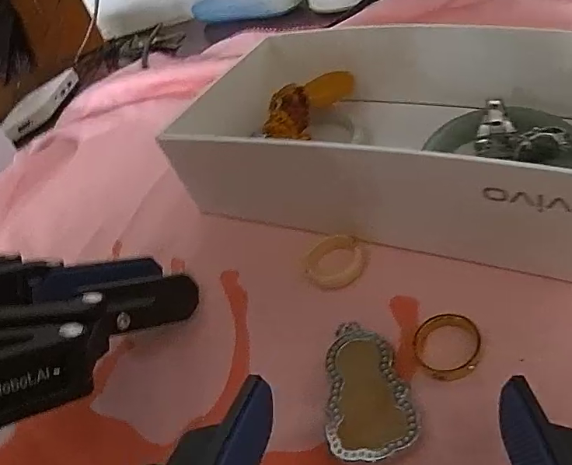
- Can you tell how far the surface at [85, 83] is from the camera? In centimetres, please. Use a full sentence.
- The distance from the camera to the surface at [85, 83] is 55.8 centimeters.
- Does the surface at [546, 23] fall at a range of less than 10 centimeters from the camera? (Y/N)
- N
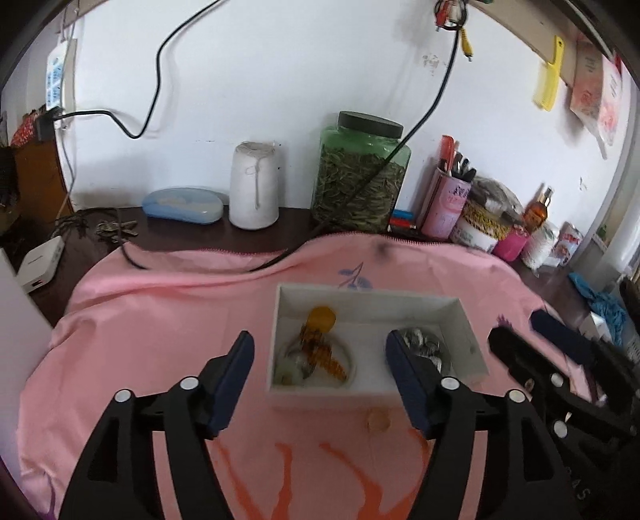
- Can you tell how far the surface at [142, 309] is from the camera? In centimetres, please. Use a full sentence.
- The distance from the camera to the surface at [142, 309] is 20.8 centimeters.
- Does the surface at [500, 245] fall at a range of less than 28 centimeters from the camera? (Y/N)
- N
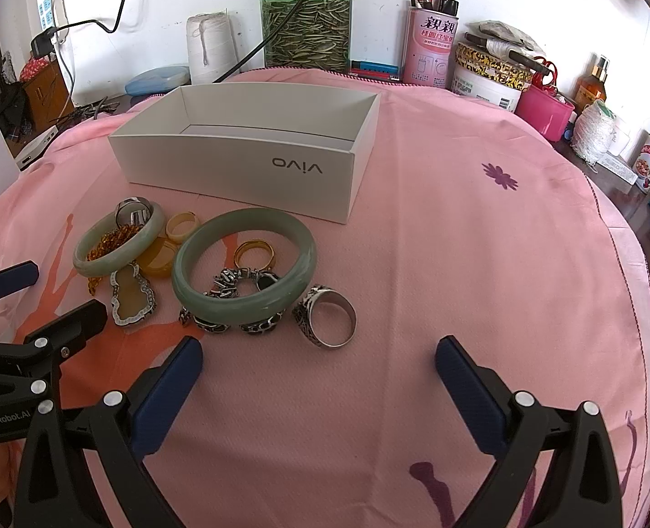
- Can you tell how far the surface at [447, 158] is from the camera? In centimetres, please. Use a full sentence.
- The distance from the camera to the surface at [447, 158] is 20.1 centimeters.
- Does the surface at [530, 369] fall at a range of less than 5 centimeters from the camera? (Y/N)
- N
